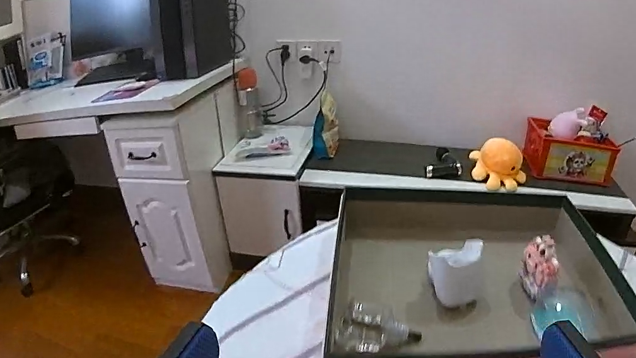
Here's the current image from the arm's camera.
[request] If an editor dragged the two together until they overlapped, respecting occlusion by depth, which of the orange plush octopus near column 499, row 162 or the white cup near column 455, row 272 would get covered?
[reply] the orange plush octopus
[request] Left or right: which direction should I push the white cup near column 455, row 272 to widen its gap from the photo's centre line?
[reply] right
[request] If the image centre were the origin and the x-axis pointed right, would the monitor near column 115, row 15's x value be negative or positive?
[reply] negative
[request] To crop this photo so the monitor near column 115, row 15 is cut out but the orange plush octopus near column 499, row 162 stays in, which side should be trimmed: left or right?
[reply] left
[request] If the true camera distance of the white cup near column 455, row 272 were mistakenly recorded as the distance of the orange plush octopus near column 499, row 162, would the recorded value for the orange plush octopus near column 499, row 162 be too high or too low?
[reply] too low
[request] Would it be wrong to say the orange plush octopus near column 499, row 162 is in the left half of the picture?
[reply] yes
